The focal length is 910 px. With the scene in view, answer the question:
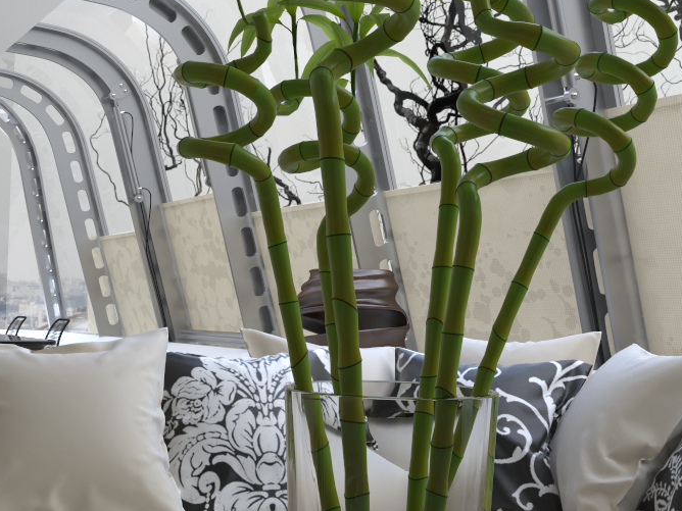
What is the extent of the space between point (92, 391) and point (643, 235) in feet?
8.79

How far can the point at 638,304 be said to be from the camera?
409 cm

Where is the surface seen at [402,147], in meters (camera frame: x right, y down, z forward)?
(0.35, -0.61, 5.18)

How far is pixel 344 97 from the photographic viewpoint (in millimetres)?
961

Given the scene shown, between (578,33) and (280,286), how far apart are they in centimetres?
337

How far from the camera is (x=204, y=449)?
221cm

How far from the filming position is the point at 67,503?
1.97 m

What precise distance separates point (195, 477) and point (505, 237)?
2.77 meters

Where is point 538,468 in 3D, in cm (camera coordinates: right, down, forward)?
(52, 56, 237)

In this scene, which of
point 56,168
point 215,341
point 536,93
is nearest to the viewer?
point 536,93

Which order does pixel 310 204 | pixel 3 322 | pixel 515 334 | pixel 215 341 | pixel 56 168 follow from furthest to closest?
pixel 3 322 > pixel 56 168 > pixel 215 341 > pixel 310 204 > pixel 515 334

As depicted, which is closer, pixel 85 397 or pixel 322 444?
pixel 322 444

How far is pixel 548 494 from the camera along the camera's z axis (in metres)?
2.35

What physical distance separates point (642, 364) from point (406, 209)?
292 cm

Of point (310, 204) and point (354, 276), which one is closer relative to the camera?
point (354, 276)

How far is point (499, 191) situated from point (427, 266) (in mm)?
758

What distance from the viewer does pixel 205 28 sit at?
637 cm

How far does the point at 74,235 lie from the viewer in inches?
352

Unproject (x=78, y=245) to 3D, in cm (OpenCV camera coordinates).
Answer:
(-263, -10, 896)

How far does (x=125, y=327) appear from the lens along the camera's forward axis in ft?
29.9

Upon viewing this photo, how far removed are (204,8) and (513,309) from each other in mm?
5718

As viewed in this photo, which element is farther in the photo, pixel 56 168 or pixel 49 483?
pixel 56 168

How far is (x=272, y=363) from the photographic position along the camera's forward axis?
2.45 metres
